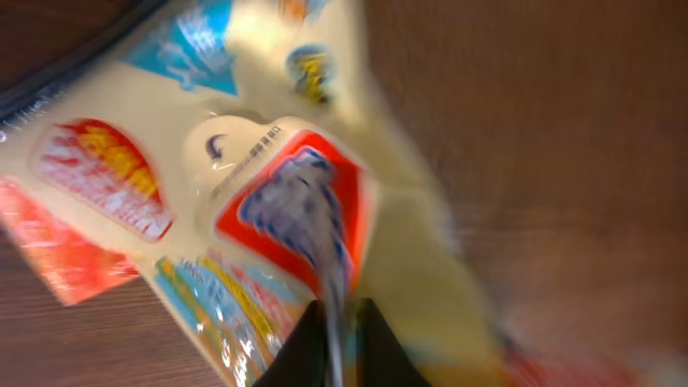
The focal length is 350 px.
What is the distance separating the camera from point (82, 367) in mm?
167

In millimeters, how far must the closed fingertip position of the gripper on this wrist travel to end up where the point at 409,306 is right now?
177

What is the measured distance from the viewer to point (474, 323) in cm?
29.6

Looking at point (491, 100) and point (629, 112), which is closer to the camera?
point (491, 100)

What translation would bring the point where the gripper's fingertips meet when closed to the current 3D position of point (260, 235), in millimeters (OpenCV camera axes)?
(-45, -11, 93)

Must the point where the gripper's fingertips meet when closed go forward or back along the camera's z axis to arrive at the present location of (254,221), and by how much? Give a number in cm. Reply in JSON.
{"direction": "forward", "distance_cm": 9.0}

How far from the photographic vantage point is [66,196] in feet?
0.48

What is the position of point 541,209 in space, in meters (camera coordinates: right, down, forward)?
(0.172, 0.013, 0.304)

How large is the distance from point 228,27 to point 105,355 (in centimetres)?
17.0

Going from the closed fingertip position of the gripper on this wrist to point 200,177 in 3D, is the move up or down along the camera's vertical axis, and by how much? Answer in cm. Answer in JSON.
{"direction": "up", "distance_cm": 4.2}

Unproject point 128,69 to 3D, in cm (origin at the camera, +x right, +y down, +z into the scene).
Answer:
(-9.3, -5.4, 14.8)

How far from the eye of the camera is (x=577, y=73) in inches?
11.33

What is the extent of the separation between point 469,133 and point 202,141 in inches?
6.94

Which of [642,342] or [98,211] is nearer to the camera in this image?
[98,211]

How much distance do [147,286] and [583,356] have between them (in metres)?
0.46

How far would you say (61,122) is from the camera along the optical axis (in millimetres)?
142

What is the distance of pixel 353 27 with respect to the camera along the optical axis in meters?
0.19

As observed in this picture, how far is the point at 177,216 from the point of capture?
0.17 metres

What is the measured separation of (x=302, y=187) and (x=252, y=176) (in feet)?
0.09

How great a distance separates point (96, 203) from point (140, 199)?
17 mm

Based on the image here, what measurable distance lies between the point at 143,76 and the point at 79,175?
0.05 m

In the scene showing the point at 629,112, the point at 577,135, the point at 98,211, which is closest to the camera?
the point at 98,211

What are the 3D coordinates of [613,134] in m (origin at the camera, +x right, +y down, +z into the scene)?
(0.257, -0.057, 0.331)

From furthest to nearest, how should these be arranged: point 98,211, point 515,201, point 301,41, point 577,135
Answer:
1. point 577,135
2. point 515,201
3. point 301,41
4. point 98,211

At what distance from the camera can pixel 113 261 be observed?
0.16m

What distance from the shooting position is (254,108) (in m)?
0.18

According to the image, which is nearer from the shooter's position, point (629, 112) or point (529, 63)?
point (529, 63)
